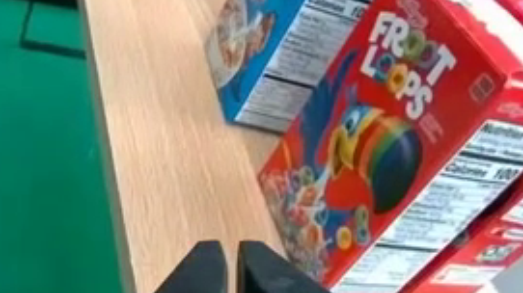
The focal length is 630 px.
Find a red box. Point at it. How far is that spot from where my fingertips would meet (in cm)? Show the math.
Where the fingertips would meet: at (242, 278), depth ≈ 10.9 cm
Red box: at (446, 101), depth ≈ 20.3 cm
Forward = object depth − fingertip depth = 20.3 − 10.9 = 9.4 cm
Right of the fingertips ≈ 7.5 cm
Down from the fingertips ≈ -4.1 cm
Total distance = √(forward² + right² + down²) = √(9.4² + 7.5² + (-4.1)²) = 12.7 cm
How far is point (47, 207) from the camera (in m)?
0.433
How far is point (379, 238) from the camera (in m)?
0.228
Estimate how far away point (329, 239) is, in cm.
24.7
